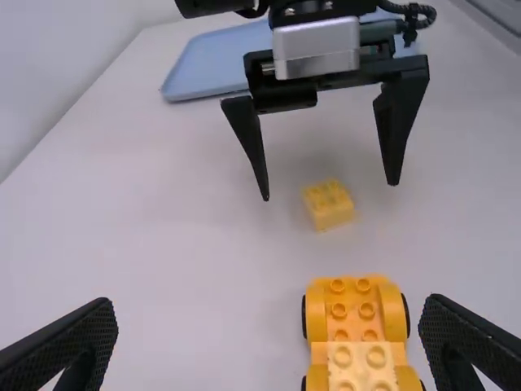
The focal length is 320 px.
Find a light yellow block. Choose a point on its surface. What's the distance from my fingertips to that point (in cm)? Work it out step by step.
Where the fingertips would meet: pixel (269, 314), depth ≈ 9.5 cm
Light yellow block: pixel (330, 205), depth ≈ 25.4 cm
Ahead = object depth - fingertip depth = 25.4 - 9.5 = 15.9 cm
Right of the fingertips ≈ 4.9 cm
Down from the fingertips ≈ -2.9 cm
Distance = √(ahead² + right² + down²) = √(15.9² + 4.9² + (-2.9)²) = 16.9 cm
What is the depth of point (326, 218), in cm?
25.4
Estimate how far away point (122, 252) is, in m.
0.286
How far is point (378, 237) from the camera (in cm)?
24.8
